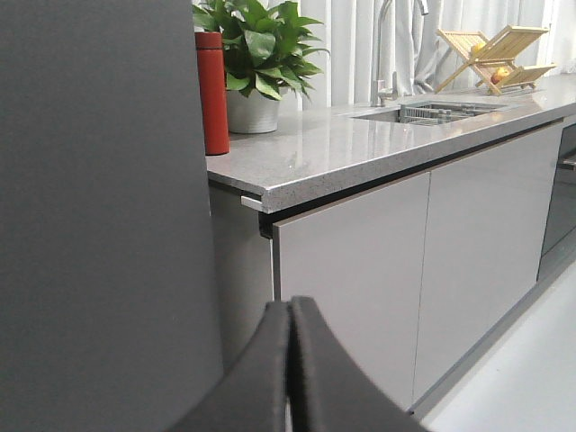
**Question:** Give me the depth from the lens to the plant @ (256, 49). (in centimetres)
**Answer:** 101.9

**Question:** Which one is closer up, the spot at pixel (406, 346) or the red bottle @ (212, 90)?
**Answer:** red bottle @ (212, 90)

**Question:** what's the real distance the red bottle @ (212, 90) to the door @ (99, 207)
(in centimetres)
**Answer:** 42.6

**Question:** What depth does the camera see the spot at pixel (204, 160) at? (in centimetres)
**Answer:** 66.8

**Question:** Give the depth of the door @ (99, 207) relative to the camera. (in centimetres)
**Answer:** 55.7

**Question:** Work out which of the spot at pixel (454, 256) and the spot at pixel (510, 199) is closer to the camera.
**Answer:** spot at pixel (454, 256)

